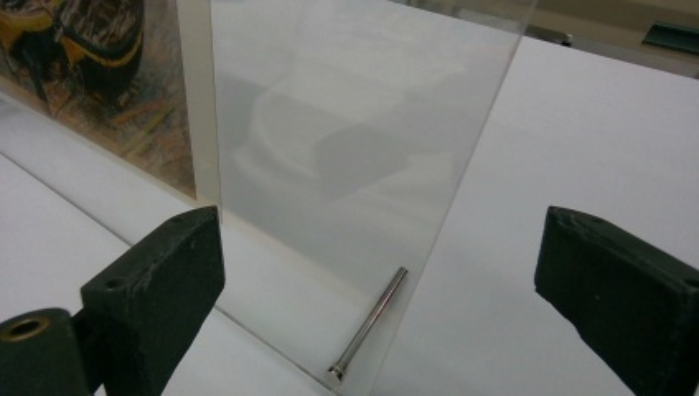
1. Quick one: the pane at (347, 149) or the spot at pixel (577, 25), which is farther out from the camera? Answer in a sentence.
My answer is the spot at pixel (577, 25).
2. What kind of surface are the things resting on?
a white tabletop
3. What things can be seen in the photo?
clear panel, metal rod, picture, black gripper fingers
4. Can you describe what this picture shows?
Between two black gripper fingers, a clear panel and a thin silver metal rod are seen over a white surface, with part of a colourful picture at the upper left.
